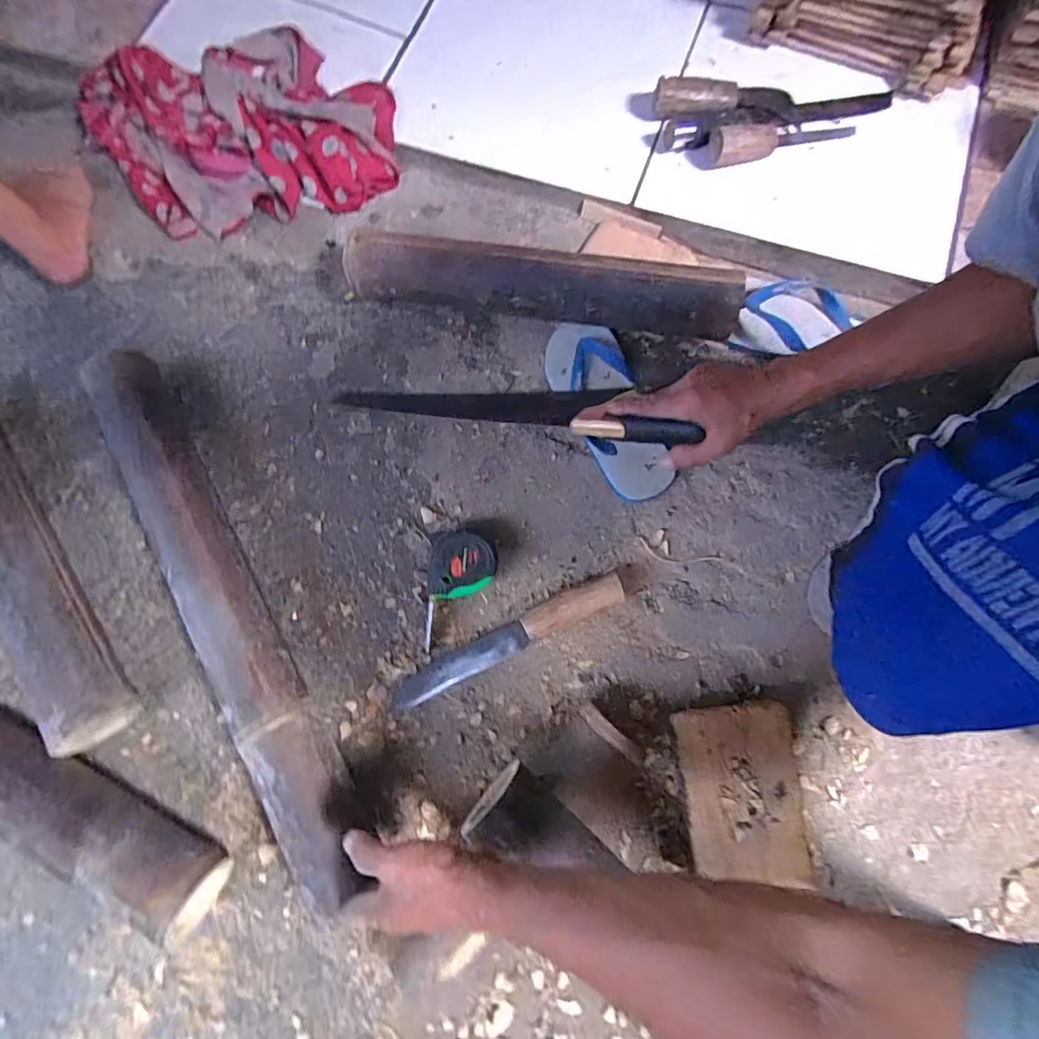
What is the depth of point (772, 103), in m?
0.68
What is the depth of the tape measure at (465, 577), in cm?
59.8
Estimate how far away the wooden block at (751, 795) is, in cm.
53.1
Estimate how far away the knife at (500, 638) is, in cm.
58.8
